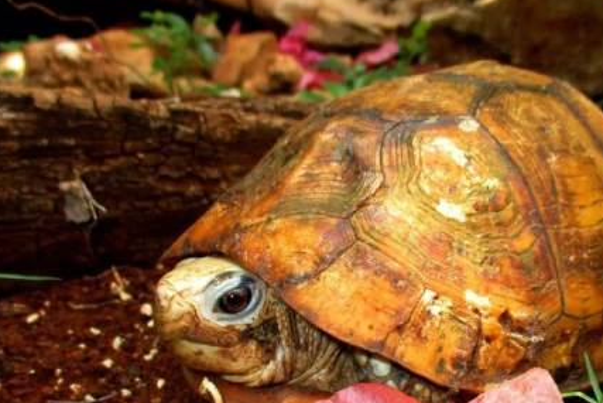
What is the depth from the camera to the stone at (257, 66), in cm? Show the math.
Edges: (212, 71), (303, 71)
True size across the line of sight ≈ 4.7 cm
Size in pixels = 303 - 212 = 91 px
Focal length ≈ 780 px
Depth = focal length · true size / size in pixels = 780 · 4.7 / 91 = 40.3 cm
